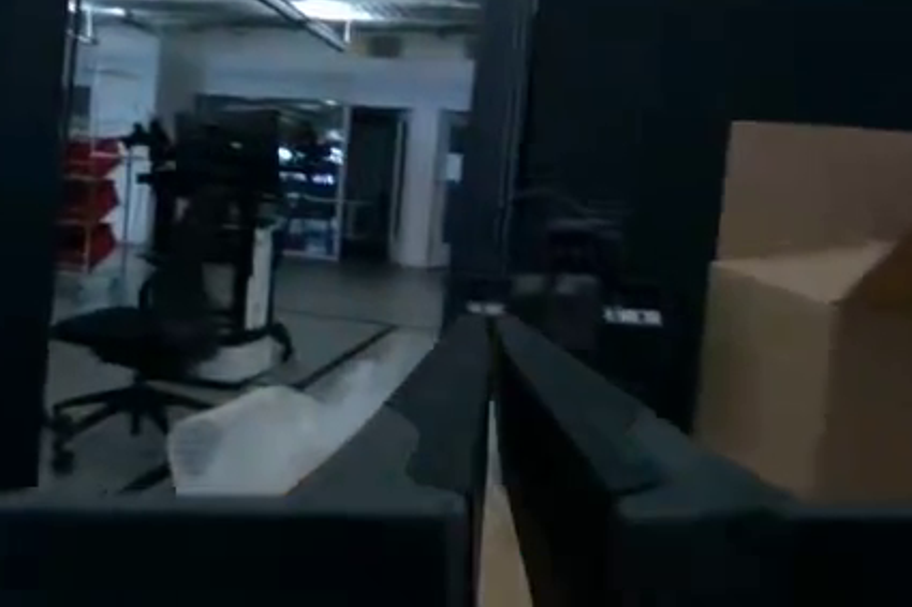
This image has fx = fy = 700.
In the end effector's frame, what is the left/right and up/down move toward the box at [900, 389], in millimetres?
Go 236 mm right and 144 mm down.
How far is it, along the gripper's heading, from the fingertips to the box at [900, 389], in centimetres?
20.9 cm or so.
